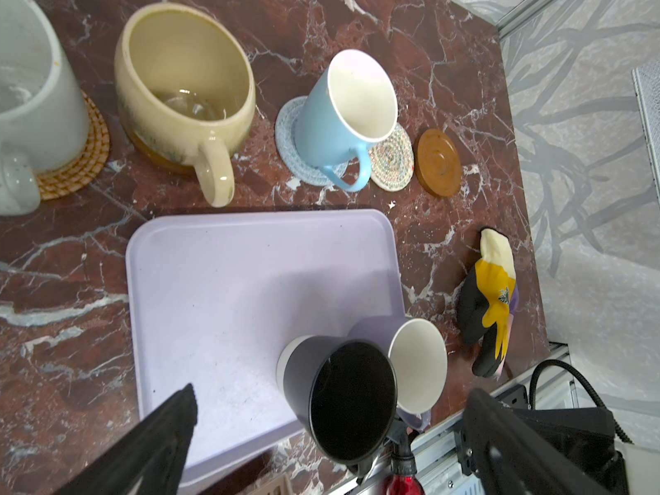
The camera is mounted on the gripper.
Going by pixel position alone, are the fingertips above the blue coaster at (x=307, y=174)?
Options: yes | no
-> no
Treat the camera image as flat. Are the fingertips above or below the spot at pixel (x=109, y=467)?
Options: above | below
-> above
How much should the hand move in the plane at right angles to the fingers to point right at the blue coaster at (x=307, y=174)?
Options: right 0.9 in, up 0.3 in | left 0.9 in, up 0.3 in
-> left 0.9 in, up 0.3 in
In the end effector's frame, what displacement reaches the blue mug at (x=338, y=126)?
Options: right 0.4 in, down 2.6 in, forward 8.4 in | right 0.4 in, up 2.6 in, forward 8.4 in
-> right 0.4 in, up 2.6 in, forward 8.4 in
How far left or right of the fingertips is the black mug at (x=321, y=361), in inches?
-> Left 0.2 in.
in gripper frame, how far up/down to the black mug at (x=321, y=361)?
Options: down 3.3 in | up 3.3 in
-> down 3.3 in
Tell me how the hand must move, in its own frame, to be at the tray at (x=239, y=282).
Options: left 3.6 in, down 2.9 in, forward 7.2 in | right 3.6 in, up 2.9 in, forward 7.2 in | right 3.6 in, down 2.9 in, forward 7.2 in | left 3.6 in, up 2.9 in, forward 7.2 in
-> left 3.6 in, down 2.9 in, forward 7.2 in
